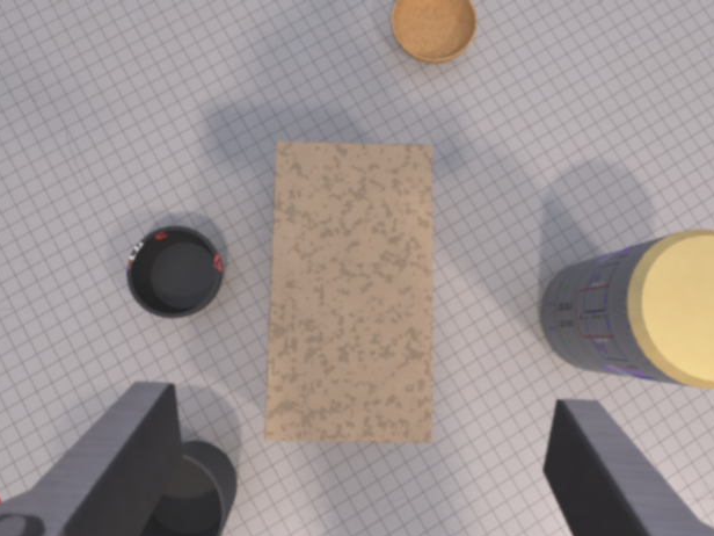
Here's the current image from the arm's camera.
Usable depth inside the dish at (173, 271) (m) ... 0.019 metres
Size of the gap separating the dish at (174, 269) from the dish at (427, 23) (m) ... 0.185 metres
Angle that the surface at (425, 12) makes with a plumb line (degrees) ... 90°
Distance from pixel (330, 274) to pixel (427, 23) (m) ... 0.209 metres
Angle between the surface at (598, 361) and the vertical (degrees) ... 0°
